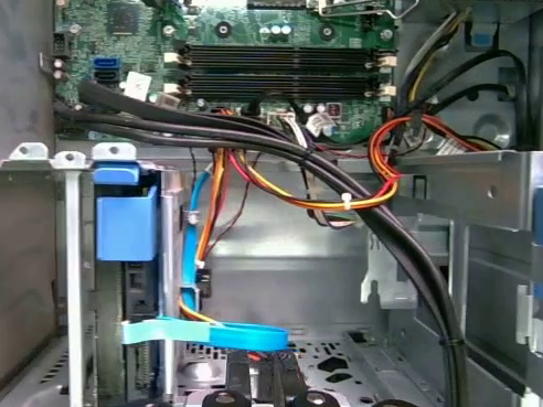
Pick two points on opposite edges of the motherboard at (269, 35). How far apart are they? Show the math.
Physical size ≈ 24.2 cm
Edges: (54, 35), (395, 35)
Apparent size = 395 - 54 = 341 px
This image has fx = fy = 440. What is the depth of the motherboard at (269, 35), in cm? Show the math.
Depth = focal length × physical size / apparent size = 440 × 24.2 / 341 = 31.2 cm
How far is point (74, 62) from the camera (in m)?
0.31
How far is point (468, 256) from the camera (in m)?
0.22
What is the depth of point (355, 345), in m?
0.31
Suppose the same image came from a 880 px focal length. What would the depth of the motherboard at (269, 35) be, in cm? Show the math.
Depth = focal length × physical size / apparent size = 880 × 24.2 / 341 = 62.5 cm
